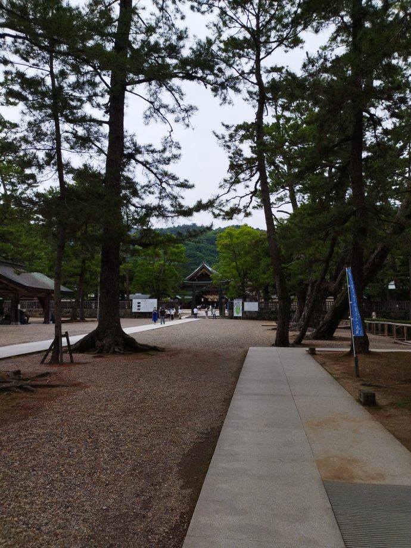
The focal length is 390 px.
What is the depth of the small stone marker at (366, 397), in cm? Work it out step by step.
Opposite edges: (358, 397), (375, 397)
Real size across the view ≈ 24.6 cm
Size in pixels = 375 - 358 = 17 px
Distance from the camera = focal length × real size / size in pixels = 390 × 24.6 / 17 = 564.4 cm
